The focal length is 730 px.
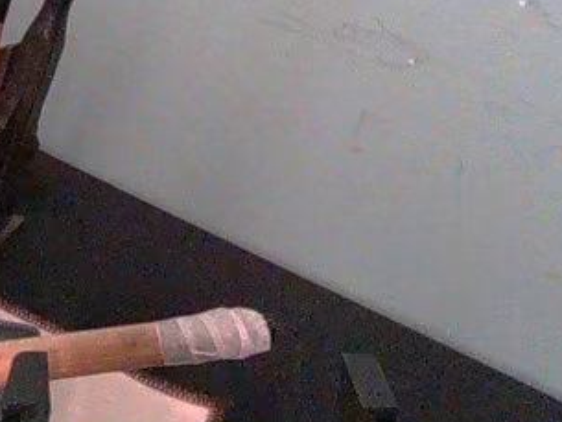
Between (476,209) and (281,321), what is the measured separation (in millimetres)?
135

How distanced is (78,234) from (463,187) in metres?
0.229

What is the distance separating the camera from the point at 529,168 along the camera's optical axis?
44.2cm

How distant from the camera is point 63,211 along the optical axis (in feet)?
1.394

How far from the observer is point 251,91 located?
0.442 metres

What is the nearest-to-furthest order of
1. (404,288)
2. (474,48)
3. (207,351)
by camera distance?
(207,351)
(474,48)
(404,288)

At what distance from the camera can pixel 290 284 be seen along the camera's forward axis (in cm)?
47.1

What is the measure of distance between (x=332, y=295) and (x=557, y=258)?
0.134 m

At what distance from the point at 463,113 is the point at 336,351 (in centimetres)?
15.4

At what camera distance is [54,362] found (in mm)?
206

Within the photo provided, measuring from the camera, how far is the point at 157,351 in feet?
0.710

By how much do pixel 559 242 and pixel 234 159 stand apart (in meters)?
0.197

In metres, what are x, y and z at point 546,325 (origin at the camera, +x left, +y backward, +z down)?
(-0.160, -0.484, 0.069)

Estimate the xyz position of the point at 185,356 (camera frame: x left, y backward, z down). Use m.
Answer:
(0.029, -0.219, 0.043)

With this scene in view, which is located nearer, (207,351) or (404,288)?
(207,351)

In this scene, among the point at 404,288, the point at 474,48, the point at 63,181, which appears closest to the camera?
the point at 474,48

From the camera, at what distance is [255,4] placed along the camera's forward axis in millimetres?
419

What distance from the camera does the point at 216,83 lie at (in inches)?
17.43

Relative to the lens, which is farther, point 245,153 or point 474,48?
point 245,153

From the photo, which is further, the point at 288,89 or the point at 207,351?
the point at 288,89

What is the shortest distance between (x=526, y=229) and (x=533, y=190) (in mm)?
25

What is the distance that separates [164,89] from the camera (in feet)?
1.471

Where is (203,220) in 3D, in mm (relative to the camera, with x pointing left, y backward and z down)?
(52, -483, 6)
